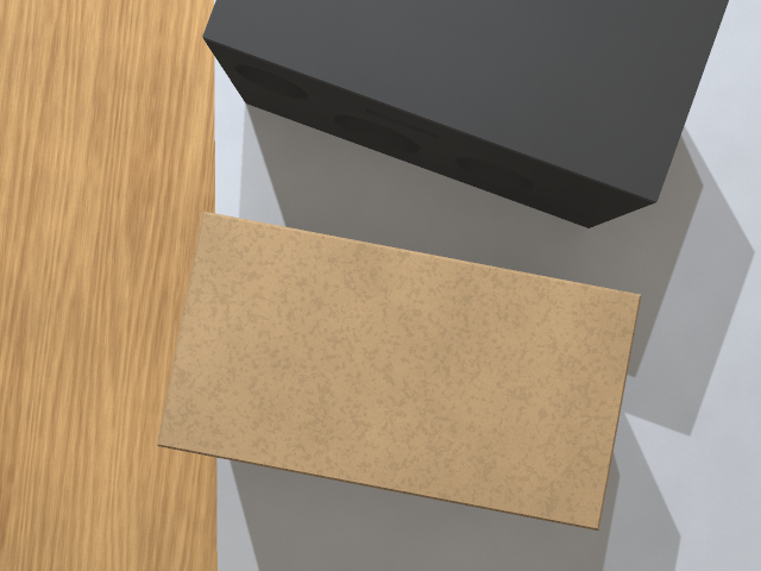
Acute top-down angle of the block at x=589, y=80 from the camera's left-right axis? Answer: 20 deg
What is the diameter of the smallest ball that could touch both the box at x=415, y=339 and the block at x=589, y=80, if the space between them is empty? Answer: 0.029 m
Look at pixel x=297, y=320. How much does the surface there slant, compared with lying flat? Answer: 0 deg
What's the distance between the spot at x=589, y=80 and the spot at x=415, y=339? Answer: 0.095 m
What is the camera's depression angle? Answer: 88 deg
